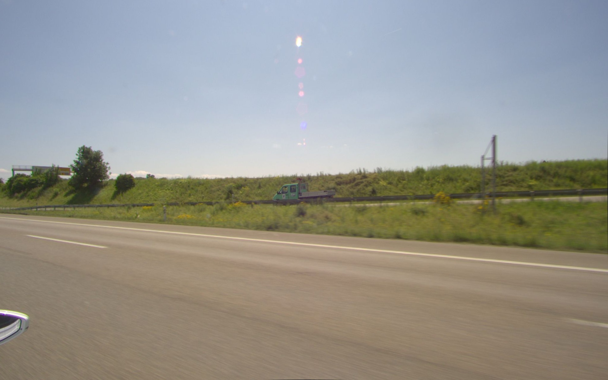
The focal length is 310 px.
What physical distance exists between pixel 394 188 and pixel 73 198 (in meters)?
58.4

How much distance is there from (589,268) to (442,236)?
477cm

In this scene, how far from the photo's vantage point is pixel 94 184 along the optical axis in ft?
203

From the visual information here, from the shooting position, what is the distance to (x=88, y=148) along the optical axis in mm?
57563

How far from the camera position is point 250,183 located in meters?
42.6

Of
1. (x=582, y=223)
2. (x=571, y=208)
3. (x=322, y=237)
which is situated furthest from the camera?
(x=571, y=208)

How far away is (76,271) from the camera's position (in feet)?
21.2

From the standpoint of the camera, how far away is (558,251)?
926 centimetres

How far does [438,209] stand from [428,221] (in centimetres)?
167

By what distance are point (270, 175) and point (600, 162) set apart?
34058 mm

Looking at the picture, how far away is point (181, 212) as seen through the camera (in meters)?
24.2

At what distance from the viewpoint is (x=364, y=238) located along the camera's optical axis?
1200cm

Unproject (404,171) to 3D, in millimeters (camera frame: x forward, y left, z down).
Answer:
(34528, -11088, -2590)

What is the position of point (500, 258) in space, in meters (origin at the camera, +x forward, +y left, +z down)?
(8.01, -5.06, 1.55)

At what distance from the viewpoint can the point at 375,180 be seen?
34668 mm

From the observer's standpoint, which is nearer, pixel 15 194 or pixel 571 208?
pixel 571 208

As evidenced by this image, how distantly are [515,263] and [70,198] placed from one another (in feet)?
232

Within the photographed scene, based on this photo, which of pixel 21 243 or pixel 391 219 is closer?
pixel 21 243

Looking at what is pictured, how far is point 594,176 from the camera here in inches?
971

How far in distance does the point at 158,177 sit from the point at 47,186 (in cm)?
3340

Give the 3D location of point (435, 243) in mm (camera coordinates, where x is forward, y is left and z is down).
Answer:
(10622, -4468, 1585)

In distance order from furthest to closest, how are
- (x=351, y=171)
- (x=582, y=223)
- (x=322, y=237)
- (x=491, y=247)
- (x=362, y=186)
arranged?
(x=351, y=171) → (x=362, y=186) → (x=582, y=223) → (x=322, y=237) → (x=491, y=247)

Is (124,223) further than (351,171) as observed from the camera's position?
No
